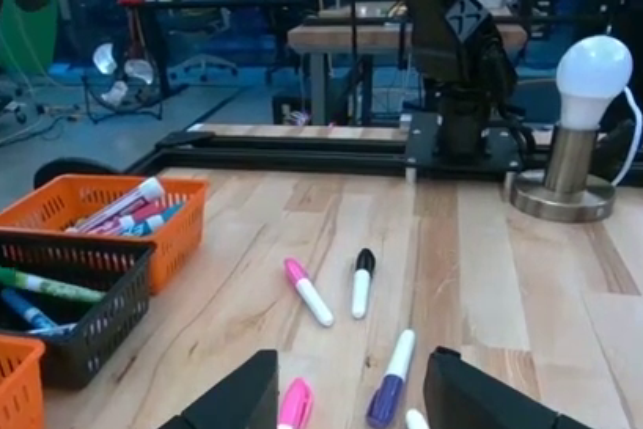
claw alignment to the blue-capped marker located at (393, 382) = right 1.5in and down 3.8in
the pink-capped marker located at (296, 407) above/below tool axis (wrist cam) = down 4.1in
forward fingertip travel left to the pink-capped marker located at (296, 407) = 5.8in
